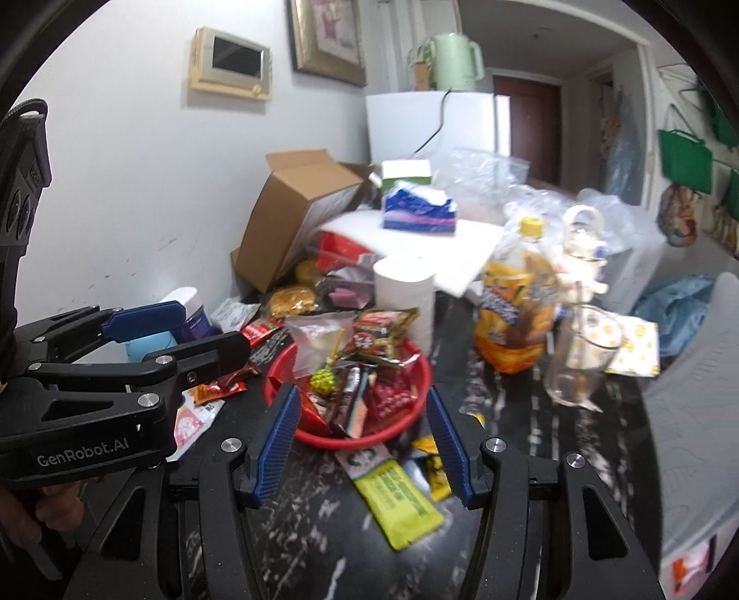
What's the length of the vector from pixel [368, 93] to pixel [164, 394] in mm? Roughly is fine.
Answer: 1357 mm
Assess if pixel [567, 389] is at a larger distance from the camera than pixel [458, 138].
Answer: nope
Depth estimate for pixel [165, 432], please. Report lengths in mm. Roughly is fine.
Answer: 63 mm
Does pixel [339, 309] fall at a range of less than 1000 mm from the camera?
Answer: yep
I want to know how far pixel [164, 394] is from the camera. Report lengths in mm. Roughly is fine.
Answer: 72 mm
How distant is pixel [591, 303] from pixel [567, 389] in mm? Roughly is fine.
Answer: 207 mm
Which one's nearer, pixel [368, 93] or pixel [591, 303]?
Answer: pixel [591, 303]
What distance separates pixel [165, 432] from pixel [458, 138] in mm? Roughly is fine.
Answer: 1025 mm
